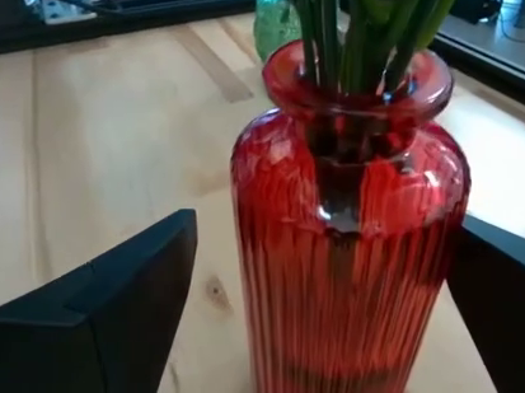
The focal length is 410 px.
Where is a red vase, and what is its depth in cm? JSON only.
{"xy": [350, 174], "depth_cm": 7.9}
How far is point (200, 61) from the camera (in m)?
0.396
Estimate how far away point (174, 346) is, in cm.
16.9
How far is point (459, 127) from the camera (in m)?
0.300
